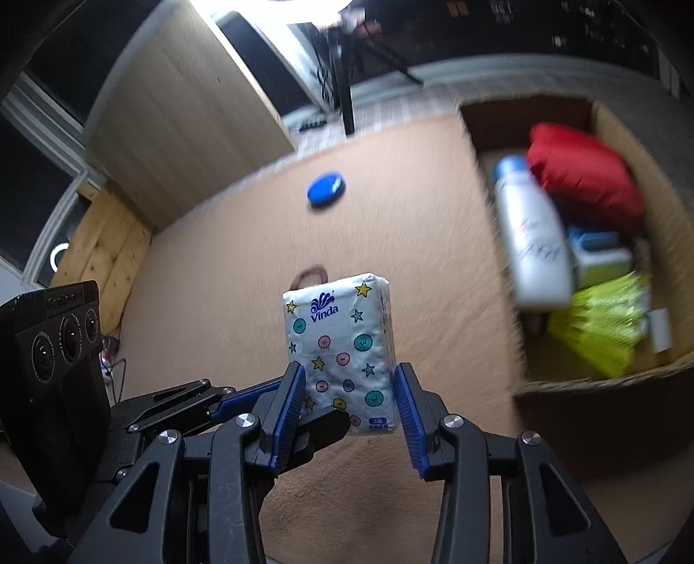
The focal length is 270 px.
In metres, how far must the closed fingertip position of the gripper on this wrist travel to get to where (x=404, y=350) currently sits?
0.07

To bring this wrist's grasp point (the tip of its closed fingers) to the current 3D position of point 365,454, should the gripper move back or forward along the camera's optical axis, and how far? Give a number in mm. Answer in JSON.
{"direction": "forward", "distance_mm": 41}

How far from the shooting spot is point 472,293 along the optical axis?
0.598 feet

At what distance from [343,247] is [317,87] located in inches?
13.87

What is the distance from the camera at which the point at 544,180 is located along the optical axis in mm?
134

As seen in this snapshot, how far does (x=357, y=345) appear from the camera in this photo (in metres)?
0.12

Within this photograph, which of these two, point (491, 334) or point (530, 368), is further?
point (491, 334)

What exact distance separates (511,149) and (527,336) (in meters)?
0.20

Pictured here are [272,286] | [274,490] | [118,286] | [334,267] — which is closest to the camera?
[274,490]

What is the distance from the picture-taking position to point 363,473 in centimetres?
16.4

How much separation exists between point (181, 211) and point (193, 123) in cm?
26.0

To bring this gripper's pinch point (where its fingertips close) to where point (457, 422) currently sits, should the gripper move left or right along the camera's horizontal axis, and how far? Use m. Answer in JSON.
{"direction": "right", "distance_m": 0.034}

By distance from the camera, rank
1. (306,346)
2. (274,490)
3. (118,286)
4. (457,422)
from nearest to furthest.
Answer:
(457,422) < (306,346) < (274,490) < (118,286)

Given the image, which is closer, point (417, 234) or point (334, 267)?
point (417, 234)

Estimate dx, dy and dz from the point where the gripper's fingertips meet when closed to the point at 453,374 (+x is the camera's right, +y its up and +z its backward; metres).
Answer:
(0.071, -0.012, -0.037)

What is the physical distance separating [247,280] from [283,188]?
6.07 inches

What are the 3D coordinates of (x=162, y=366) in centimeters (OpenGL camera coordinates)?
(-29.8, -10.3, -35.0)

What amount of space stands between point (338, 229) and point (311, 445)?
0.22 m

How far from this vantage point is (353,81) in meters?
0.39

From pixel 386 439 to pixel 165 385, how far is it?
0.34 m

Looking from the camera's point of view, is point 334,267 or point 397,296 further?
point 334,267

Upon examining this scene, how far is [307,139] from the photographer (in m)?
0.42

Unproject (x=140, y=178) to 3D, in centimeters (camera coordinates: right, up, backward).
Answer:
(-51.5, 31.0, -46.3)

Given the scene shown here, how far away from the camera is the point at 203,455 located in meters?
0.06

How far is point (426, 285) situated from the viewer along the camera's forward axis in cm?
20.3

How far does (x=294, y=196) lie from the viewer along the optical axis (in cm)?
34.4

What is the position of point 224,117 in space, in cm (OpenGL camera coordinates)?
(-21.5, 32.7, -35.2)
